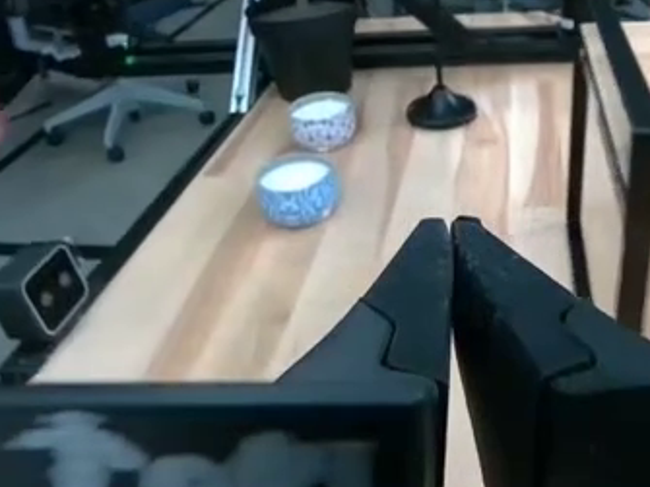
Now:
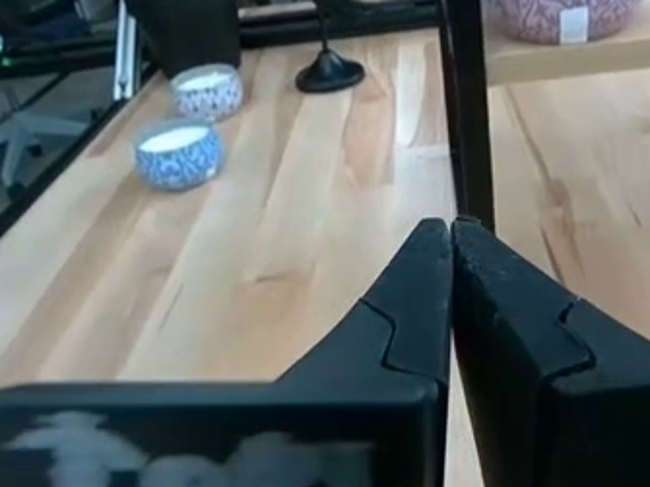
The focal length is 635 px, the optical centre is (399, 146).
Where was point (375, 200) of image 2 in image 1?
hidden
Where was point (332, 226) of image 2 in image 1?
hidden
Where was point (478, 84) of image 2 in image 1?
[647, 237]
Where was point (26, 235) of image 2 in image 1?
[152, 257]
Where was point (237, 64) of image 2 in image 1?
[349, 89]
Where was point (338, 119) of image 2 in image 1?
[451, 163]
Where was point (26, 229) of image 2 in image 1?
[152, 251]
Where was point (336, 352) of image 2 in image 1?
on the gripper
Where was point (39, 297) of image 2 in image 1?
[167, 330]
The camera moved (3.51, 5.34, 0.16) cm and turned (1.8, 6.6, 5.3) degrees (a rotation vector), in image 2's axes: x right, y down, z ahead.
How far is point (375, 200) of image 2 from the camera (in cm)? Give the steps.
Match in image 1: hidden, so can't triangulate
Depth ~ 42.0 cm
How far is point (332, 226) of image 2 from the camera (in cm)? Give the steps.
Match in image 1: hidden, so can't triangulate
Depth ~ 40.1 cm
